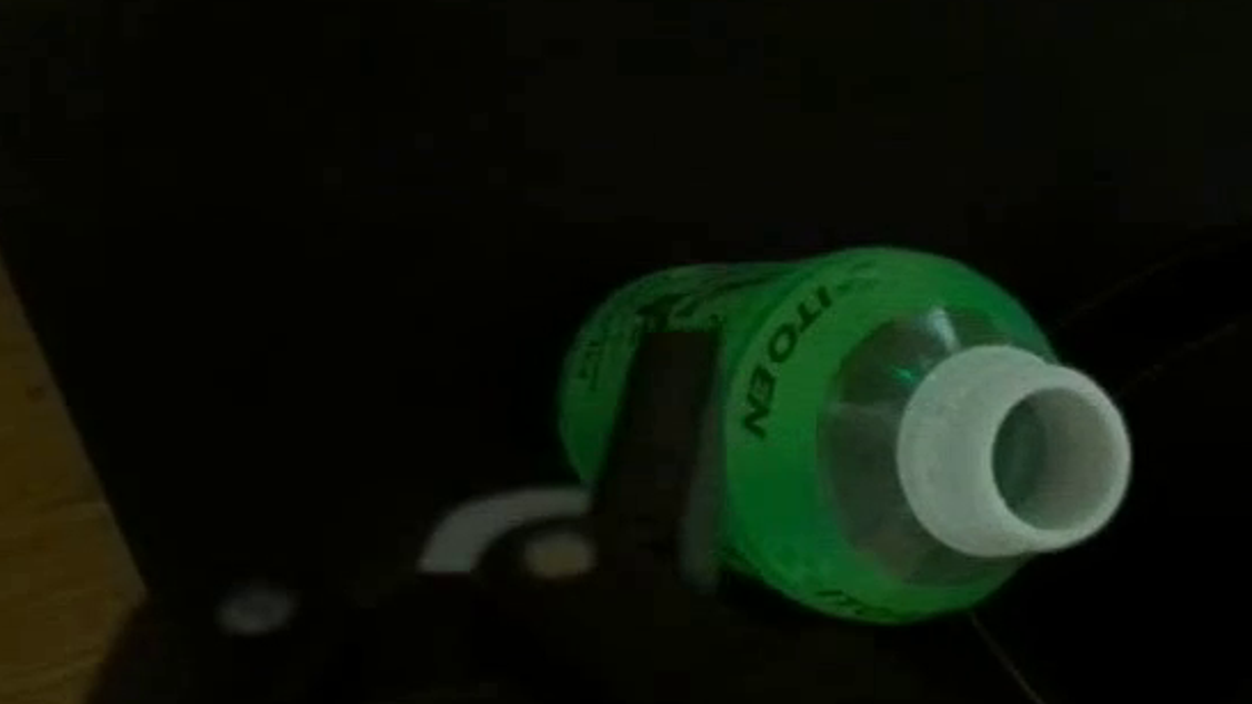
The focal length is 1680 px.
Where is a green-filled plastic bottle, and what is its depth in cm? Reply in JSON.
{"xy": [922, 448], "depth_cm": 24.7}
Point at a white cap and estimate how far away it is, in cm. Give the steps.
Pixel: (984, 384)
Opposite edges: (901, 420), (1123, 494)
Span in pixels = sqrt((1123 - 901)^2 + (494 - 420)^2) = 234 px
True span: about 3.4 cm
Depth = focal length * true span / span in pixels = 1680 * 3.4 / 234 = 24.4 cm
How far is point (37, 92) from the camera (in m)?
0.39
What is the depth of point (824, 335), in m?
0.27
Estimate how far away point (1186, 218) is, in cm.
49.8
